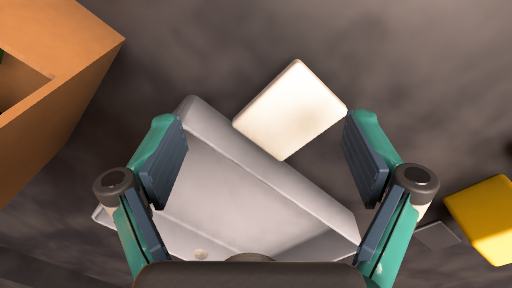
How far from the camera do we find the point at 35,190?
237 mm

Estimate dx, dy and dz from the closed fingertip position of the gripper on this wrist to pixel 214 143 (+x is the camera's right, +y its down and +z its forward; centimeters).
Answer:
(-2.7, 0.4, 1.2)

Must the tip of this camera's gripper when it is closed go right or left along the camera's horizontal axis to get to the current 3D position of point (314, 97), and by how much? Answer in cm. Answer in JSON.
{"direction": "right", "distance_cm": 3.1}

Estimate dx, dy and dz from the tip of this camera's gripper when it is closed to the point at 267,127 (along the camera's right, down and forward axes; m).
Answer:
(0.004, -0.006, 0.032)

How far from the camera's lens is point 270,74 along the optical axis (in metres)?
0.15

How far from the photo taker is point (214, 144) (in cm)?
14.8

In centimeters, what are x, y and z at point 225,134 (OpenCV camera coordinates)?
(-1.9, -0.6, 16.1)

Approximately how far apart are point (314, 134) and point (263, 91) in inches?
1.76

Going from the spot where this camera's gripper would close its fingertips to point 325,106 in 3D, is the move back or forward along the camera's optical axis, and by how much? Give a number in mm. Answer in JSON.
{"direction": "forward", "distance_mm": 20}

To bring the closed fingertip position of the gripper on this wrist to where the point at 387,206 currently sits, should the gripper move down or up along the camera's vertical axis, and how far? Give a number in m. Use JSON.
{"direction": "down", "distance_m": 0.025}

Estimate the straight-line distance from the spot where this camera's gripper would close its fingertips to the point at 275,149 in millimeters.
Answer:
45

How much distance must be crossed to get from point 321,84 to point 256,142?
5.7 centimetres

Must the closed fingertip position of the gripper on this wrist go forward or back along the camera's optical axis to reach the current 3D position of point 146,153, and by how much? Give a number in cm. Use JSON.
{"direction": "back", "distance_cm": 2.8}

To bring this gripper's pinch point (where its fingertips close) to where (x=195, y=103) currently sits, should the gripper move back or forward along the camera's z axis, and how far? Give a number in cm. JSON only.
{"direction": "forward", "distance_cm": 2.1}

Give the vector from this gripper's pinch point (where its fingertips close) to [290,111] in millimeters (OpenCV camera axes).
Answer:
(18, -15, 23)

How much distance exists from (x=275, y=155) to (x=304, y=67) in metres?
0.07

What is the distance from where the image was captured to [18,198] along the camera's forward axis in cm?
24.6

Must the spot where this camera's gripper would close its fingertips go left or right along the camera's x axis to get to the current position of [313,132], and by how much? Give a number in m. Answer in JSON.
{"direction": "right", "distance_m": 0.034}

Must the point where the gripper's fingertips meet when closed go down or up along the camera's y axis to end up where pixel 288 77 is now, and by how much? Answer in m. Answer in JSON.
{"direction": "up", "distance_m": 0.033}

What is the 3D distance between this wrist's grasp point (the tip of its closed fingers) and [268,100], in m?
0.03
